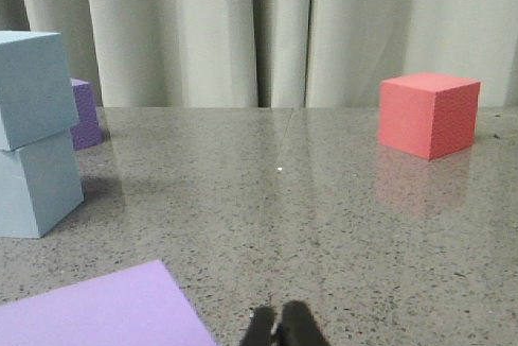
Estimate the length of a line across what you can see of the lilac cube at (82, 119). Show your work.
Real size ~ 6.3 cm
Edges: (75, 79), (88, 145)
Apparent size = sqrt((88 - 75)**2 + (145 - 79)**2) = 67 px
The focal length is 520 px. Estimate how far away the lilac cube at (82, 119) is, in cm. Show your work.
Distance = focal length * real size / apparent size = 520 * 6.3 / 67 = 48.9 cm
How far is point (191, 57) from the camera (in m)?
0.635
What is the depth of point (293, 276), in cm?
29.5
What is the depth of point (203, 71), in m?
0.634
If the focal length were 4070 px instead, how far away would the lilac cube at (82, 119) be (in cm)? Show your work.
Distance = focal length * real size / apparent size = 4070 * 6.3 / 67 = 382.7 cm
